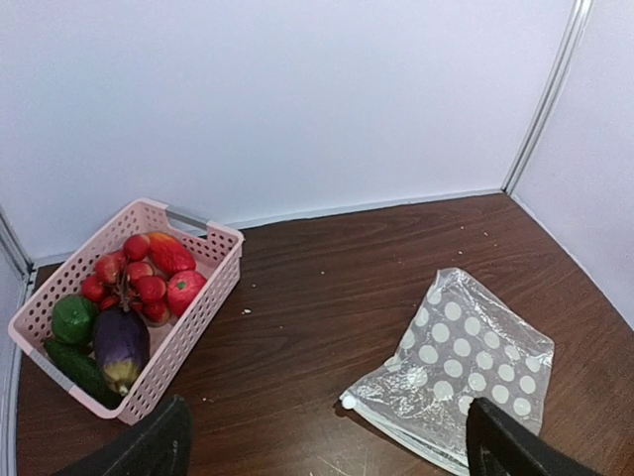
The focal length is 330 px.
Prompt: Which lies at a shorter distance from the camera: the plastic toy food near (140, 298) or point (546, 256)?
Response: The plastic toy food near (140, 298).

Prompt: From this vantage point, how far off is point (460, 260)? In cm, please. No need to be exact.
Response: ~60 centimetres.

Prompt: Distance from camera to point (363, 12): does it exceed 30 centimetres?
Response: Yes.

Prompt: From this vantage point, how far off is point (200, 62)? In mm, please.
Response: ~395 millimetres.

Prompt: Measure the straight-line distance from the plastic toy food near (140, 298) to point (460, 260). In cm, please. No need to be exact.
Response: ~54 centimetres.

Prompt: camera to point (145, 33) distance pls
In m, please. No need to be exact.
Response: ~0.33 metres.

